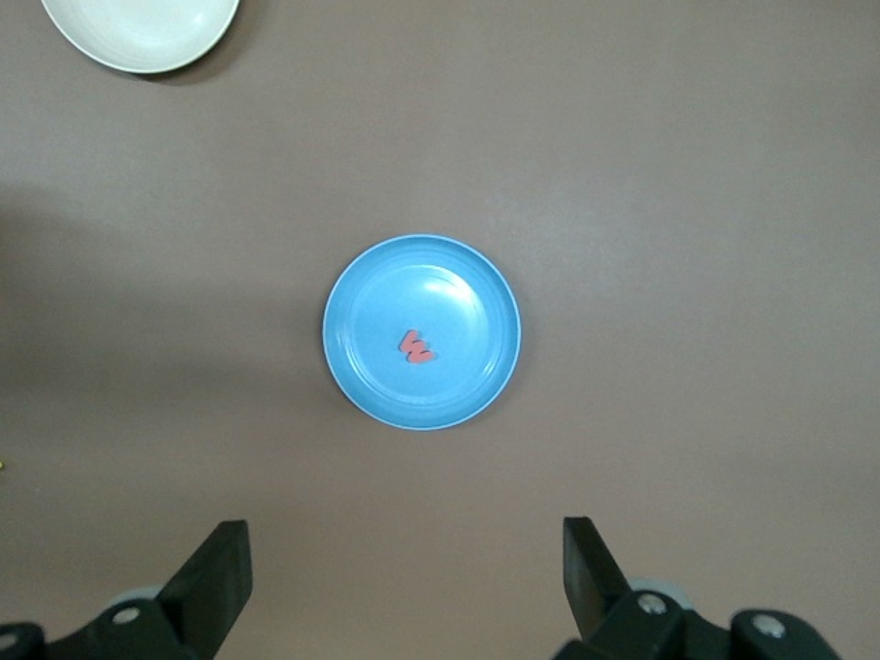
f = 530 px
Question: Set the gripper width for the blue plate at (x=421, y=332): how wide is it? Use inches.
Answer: 7.8 inches.

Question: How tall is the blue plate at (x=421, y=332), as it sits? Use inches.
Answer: 0.7 inches.

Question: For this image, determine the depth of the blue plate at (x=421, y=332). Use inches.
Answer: 21.6 inches.

